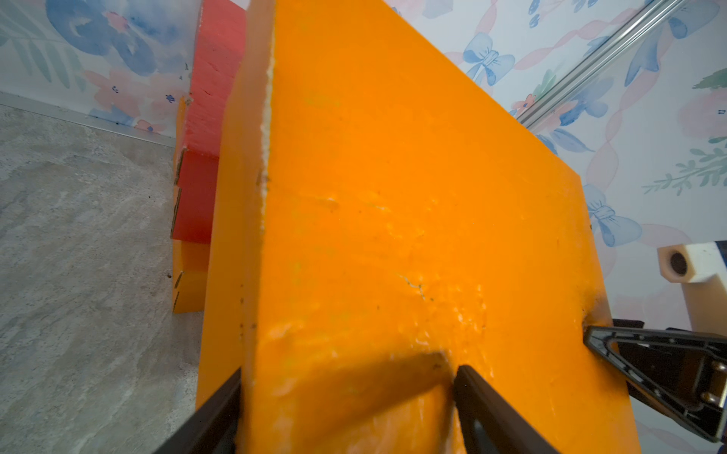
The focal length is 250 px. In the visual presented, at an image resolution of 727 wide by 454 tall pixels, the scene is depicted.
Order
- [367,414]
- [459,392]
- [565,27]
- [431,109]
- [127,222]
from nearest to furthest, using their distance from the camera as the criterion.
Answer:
[367,414], [459,392], [431,109], [127,222], [565,27]

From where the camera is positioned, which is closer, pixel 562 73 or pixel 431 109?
pixel 431 109

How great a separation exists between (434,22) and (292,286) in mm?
523

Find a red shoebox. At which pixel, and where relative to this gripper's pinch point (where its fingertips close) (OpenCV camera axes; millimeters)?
(208, 98), offset (-122, -152, 111)

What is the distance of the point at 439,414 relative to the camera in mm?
84

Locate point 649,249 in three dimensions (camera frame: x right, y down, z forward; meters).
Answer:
(0.583, 0.033, 0.509)

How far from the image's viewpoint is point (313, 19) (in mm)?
84

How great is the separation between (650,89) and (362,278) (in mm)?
806

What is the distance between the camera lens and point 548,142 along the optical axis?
0.659 meters

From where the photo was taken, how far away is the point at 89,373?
0.254 m

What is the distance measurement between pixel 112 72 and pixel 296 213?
491mm

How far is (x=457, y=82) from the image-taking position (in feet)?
0.456

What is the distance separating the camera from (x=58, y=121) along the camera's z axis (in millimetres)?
347

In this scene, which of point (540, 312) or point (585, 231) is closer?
point (540, 312)

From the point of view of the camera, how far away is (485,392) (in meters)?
0.077

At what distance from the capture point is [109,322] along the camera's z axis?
280 millimetres

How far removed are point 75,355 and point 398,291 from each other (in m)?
0.356

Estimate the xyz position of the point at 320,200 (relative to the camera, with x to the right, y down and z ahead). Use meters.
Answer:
(-0.011, -0.008, 0.073)
